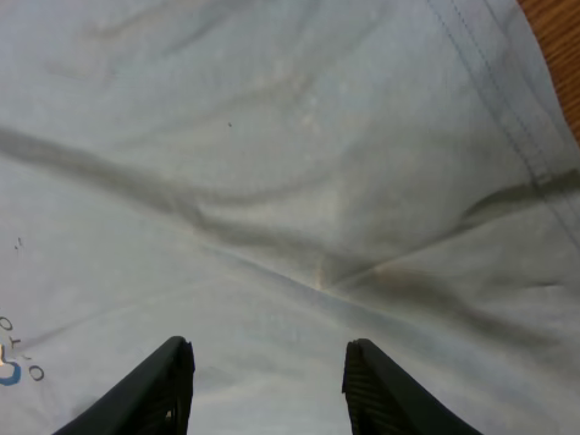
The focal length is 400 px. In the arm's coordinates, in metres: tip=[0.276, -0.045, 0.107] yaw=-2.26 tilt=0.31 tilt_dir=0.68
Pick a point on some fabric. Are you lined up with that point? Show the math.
Fabric: pixel (266, 176)
Where the gripper would land: (339, 204)
Gap right in the picture ≈ -0.039 m
Gap up in the picture ≈ 0.011 m
Picture right, in the arm's axes = (cos(yaw), sin(yaw)) = (cos(-2.26), sin(-2.26)) = (-0.636, -0.772)
Picture up, in the arm's axes = (-sin(yaw), cos(yaw)) = (0.772, -0.636)
Move = gap right * picture right + gap up * picture up = -0.039 * (-0.636, -0.772) + 0.011 * (0.772, -0.636) = (0.033, 0.023) m
Goal = tip + move = (0.276, -0.045) + (0.033, 0.023) = (0.309, -0.022) m
Length of the move = sqrt(0.033^2 + 0.023^2) = 0.040 m
Lined up (within 0.02 m)? 0.040 >= 0.02, so no
